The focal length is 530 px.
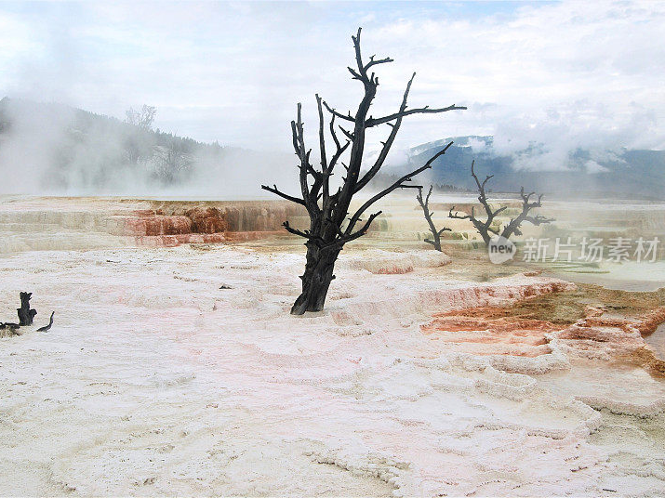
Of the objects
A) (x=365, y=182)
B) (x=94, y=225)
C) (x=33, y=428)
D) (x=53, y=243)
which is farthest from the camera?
(x=94, y=225)

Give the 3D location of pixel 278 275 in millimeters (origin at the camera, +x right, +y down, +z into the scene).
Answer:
(-827, 406, 8119)

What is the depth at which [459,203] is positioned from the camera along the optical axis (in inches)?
975

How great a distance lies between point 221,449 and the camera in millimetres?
2730

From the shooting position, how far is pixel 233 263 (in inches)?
362

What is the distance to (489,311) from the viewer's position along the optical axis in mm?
7067

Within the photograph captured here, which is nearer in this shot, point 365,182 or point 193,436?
point 193,436

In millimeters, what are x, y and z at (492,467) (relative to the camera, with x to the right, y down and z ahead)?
(814, 1115, 2719)

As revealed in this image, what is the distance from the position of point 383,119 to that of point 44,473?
4.37 meters

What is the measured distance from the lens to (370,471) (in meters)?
2.59

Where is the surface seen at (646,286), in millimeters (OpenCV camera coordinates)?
(5665, 679, 9677)

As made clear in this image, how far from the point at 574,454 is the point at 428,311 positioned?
12.8 ft

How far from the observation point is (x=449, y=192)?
3697cm

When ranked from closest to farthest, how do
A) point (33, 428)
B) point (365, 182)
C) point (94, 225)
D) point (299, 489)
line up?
point (299, 489)
point (33, 428)
point (365, 182)
point (94, 225)

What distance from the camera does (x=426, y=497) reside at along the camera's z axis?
2391 millimetres

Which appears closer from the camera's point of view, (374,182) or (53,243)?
(53,243)

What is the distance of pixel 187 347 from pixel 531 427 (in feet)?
9.15

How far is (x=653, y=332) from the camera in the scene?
6.45 metres

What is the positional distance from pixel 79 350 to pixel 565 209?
23.2 m

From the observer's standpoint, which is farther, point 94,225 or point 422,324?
point 94,225

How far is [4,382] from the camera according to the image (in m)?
3.46

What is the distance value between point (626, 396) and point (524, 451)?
163 centimetres

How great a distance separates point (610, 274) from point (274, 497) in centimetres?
1071
